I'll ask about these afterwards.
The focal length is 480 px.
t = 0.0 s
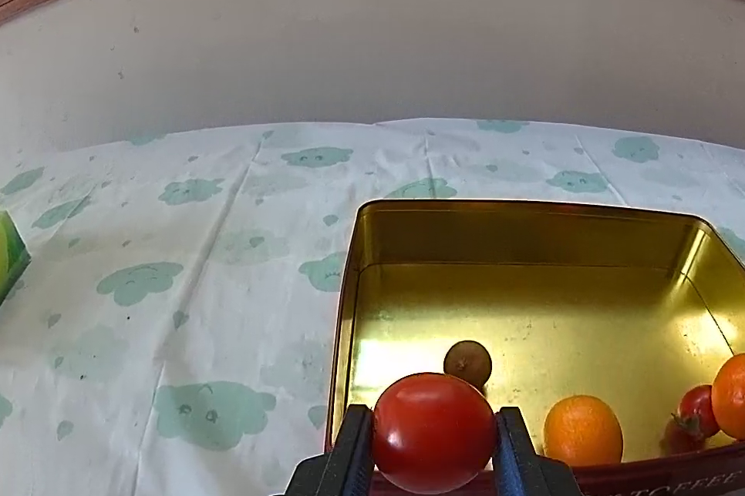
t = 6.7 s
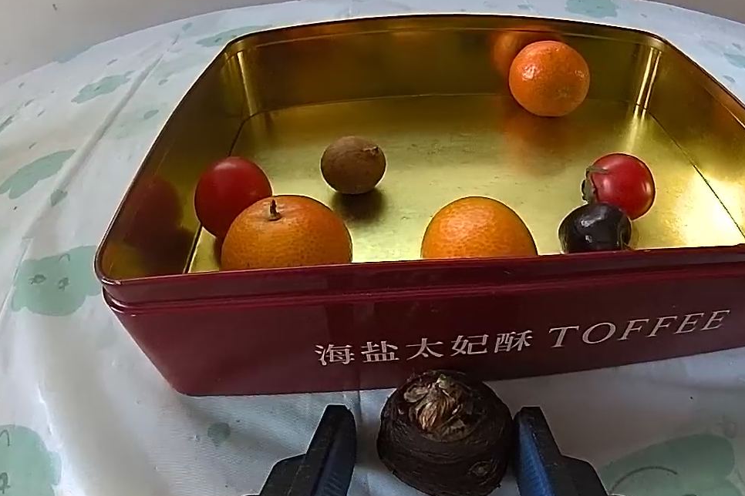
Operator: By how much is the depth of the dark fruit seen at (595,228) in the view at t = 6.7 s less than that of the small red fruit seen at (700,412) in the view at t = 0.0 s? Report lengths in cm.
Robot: 5.1 cm
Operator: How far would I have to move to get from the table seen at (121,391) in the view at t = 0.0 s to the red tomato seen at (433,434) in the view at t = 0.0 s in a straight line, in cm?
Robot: 20.9 cm
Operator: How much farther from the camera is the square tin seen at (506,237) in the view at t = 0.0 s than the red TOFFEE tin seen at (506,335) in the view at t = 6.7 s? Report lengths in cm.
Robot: 17.9 cm
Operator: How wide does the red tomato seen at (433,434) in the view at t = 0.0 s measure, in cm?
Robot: 2.8 cm
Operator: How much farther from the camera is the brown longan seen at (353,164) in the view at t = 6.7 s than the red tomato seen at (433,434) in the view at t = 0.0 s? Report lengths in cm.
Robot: 7.6 cm
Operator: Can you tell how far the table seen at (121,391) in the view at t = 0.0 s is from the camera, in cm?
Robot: 21.8 cm
